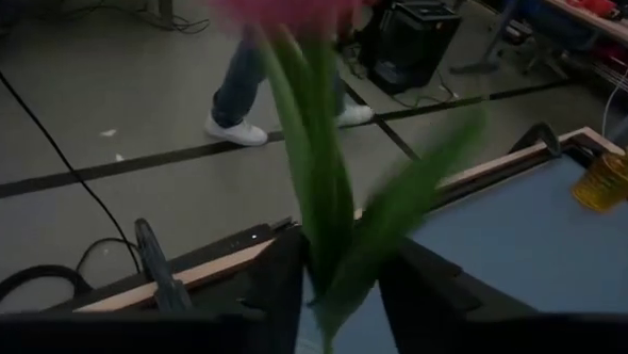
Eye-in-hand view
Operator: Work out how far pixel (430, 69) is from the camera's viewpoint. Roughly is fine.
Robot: Around 2.60m.
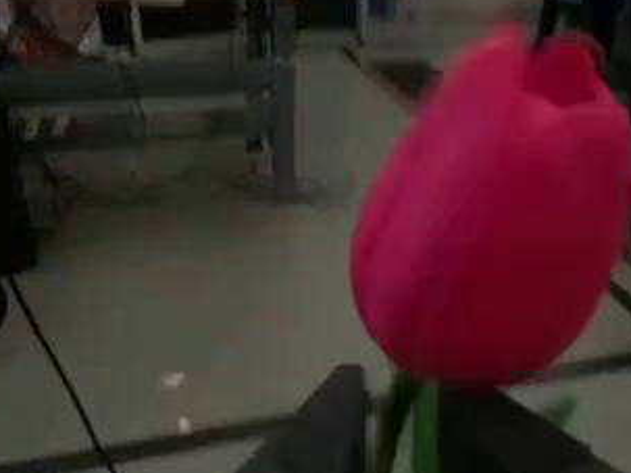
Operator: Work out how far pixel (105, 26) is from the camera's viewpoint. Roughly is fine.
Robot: Around 3.16m.
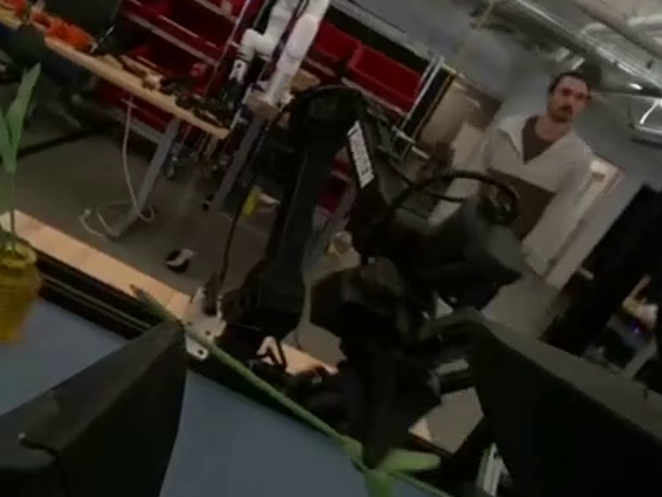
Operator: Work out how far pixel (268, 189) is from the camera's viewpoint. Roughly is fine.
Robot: Around 3.09m.
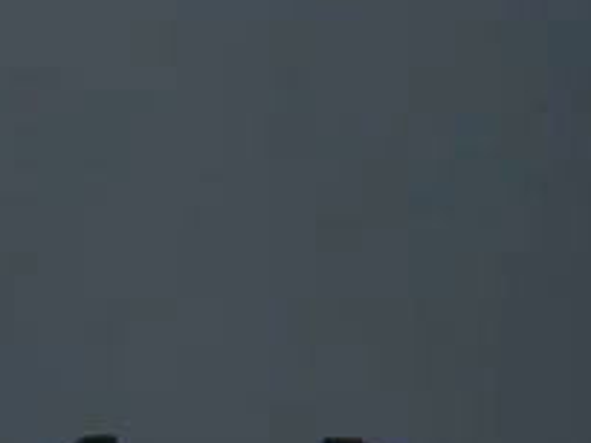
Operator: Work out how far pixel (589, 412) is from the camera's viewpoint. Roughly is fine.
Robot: Around 0.23m.
